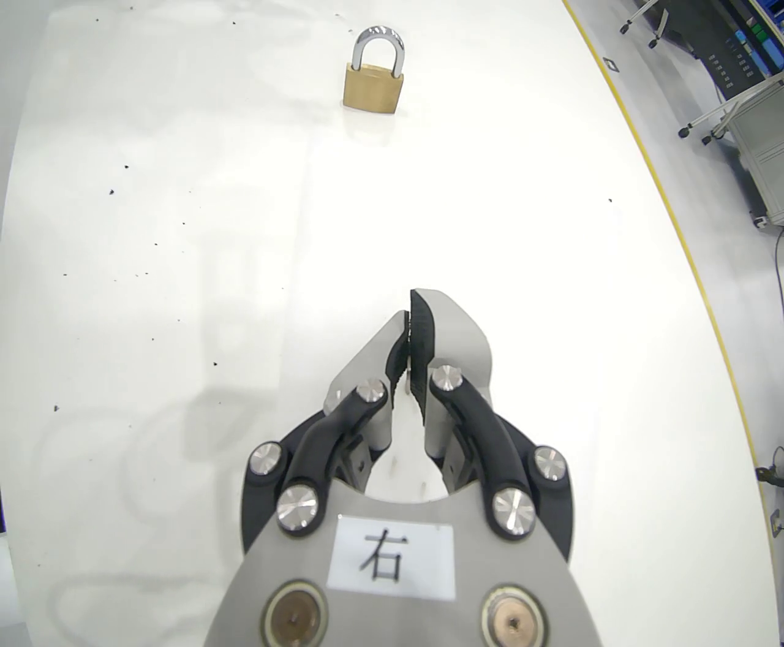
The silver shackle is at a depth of 19.1 cm.
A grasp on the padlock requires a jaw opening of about 4.3 cm.
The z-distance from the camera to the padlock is 23.0 cm.
